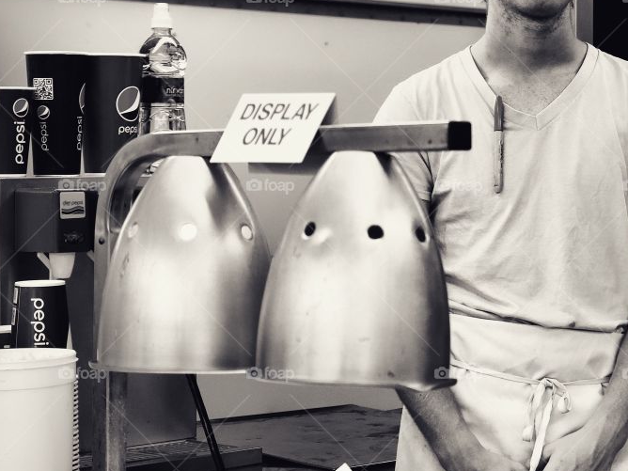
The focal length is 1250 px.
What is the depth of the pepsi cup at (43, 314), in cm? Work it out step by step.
Edge pixels: (40, 280), (40, 347)
Actual size ~ 10.3 cm
Apparent size = 347 - 280 = 67 px
Depth = focal length * actual size / apparent size = 1250 * 10.3 / 67 = 192.2 cm
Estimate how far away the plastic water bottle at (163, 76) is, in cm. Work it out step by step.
Edge pixels: (162, 3), (164, 131)
Actual size ~ 21.3 cm
Apparent size = sqrt((164 - 162)**2 + (131 - 3)**2) = 128 px
Depth = focal length * actual size / apparent size = 1250 * 21.3 / 128 = 208.0 cm
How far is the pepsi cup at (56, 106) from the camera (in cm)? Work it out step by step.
Edge pixels: (56, 52), (56, 175)
Actual size ~ 19.5 cm
Apparent size = 175 - 52 = 123 px
Depth = focal length * actual size / apparent size = 1250 * 19.5 / 123 = 198.2 cm
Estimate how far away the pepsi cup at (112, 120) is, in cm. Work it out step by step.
Edge pixels: (111, 53), (104, 172)
Actual size ~ 19.0 cm
Apparent size = sqrt((111 - 104)**2 + (172 - 53)**2) = 119 px
Depth = focal length * actual size / apparent size = 1250 * 19.0 / 119 = 199.6 cm
